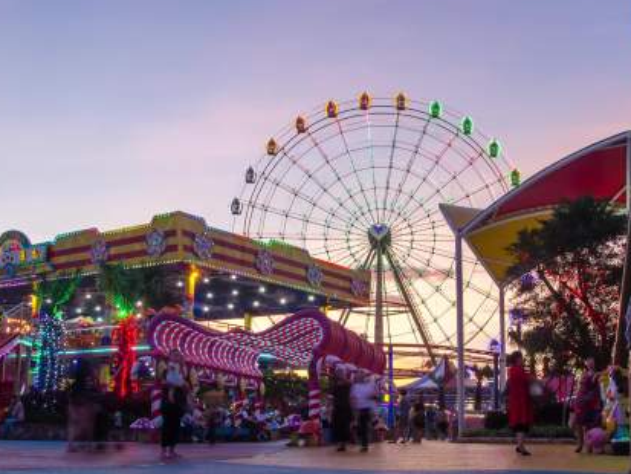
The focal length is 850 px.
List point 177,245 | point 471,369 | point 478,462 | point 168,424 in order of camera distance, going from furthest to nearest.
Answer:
point 471,369 → point 177,245 → point 168,424 → point 478,462

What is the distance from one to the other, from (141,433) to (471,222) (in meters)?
12.4

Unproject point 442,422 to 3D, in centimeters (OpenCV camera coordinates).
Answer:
(459, 671, 3049)

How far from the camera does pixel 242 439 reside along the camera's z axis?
20837 millimetres

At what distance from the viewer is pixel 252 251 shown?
40.3 metres

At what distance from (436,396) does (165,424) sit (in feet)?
112

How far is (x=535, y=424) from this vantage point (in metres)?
21.2

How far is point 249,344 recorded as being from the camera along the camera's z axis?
22.7m

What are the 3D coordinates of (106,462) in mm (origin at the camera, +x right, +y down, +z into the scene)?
(-2059, 2223, 8486)

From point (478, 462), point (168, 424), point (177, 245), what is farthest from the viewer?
point (177, 245)

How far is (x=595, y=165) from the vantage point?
27.3 metres

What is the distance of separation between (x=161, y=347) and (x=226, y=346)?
4226 mm

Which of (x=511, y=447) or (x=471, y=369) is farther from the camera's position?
(x=471, y=369)

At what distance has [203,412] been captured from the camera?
2015 cm

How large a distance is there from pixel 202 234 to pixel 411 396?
1165 cm

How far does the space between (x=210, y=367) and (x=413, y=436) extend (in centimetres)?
546

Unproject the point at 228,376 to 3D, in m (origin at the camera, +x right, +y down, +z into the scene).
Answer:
(-2.63, 4.23, 25.89)

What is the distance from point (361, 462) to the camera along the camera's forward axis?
8754 millimetres

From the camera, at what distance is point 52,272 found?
41054 millimetres

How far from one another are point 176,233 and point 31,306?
24.8ft

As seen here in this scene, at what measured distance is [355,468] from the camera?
23.7 feet

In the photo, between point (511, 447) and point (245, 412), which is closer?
point (511, 447)

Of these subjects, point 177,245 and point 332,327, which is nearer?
point 332,327
